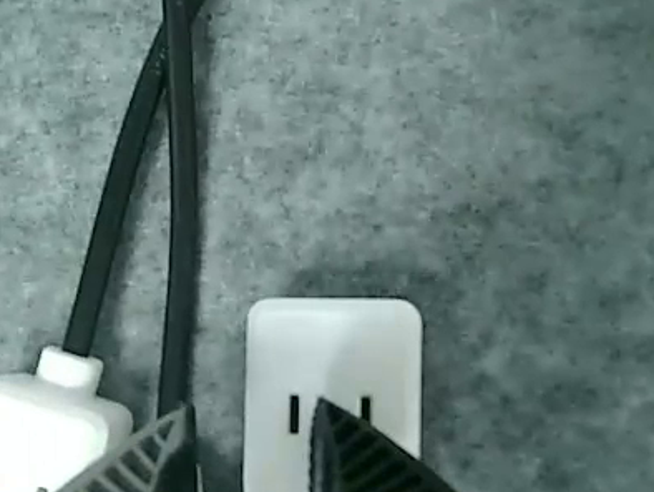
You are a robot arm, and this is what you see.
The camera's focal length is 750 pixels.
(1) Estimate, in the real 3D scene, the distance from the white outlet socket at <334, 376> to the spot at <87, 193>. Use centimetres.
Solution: 6.7 cm.
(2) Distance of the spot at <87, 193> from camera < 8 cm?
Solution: No.
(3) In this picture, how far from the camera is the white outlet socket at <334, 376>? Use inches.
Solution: 5.4 in.
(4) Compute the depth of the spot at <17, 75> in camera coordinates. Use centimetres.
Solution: 16.3 cm.
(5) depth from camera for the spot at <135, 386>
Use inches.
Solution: 5.9 in.
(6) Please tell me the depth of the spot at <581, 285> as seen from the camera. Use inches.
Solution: 5.7 in.
